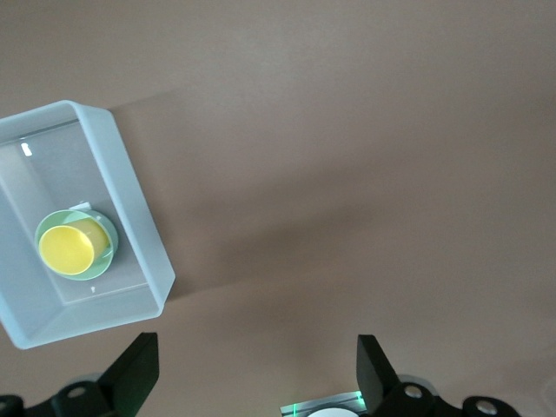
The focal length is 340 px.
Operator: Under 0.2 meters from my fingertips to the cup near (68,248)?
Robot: nope
